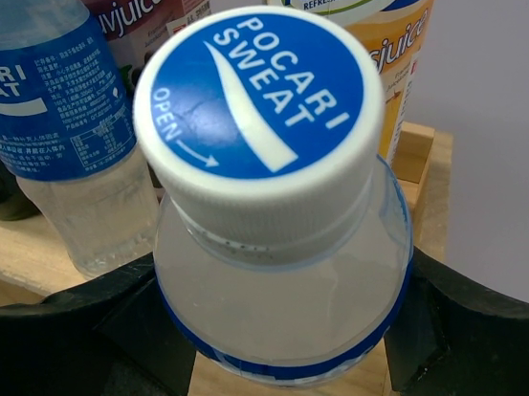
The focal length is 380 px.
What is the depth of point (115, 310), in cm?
7.4
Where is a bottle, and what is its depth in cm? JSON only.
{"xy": [284, 247], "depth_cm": 6.6}
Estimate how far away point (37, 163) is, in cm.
17.7
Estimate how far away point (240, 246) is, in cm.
6.6
